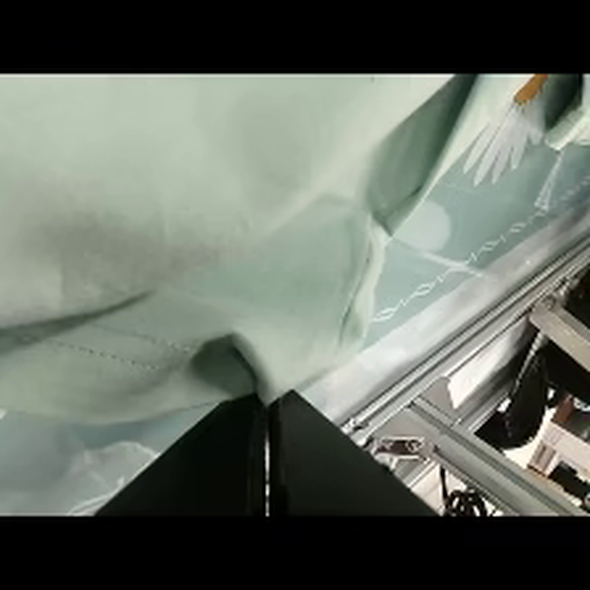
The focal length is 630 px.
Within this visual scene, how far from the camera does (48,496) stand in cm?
21.3

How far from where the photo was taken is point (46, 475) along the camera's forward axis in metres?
0.206

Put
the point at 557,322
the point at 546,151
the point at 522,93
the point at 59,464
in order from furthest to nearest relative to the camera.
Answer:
1. the point at 557,322
2. the point at 546,151
3. the point at 522,93
4. the point at 59,464

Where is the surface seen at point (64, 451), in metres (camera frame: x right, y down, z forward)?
(-0.069, 0.048, 0.206)

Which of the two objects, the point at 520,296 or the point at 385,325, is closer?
the point at 385,325

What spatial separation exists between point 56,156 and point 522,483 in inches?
12.05

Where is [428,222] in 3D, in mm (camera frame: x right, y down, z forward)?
(76, -41, 314)

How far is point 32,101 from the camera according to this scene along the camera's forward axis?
0.450 feet

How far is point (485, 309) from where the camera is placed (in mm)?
452

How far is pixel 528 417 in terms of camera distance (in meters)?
0.577

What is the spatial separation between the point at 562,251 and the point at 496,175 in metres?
0.211

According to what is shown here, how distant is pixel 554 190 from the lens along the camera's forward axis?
1.398 ft

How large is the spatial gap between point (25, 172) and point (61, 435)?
0.305ft

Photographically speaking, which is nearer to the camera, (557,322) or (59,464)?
(59,464)

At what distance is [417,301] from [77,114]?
247 millimetres

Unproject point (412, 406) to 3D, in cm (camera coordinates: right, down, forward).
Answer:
(8.4, 6.2, 38.7)

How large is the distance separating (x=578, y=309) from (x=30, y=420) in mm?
476

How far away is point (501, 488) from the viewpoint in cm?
35.0

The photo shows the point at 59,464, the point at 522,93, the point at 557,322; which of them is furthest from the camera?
the point at 557,322

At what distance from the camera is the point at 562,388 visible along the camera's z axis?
57.0 centimetres

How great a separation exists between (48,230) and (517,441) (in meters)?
0.539

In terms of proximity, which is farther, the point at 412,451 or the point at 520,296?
the point at 520,296

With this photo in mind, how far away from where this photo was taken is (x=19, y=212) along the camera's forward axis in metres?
0.148
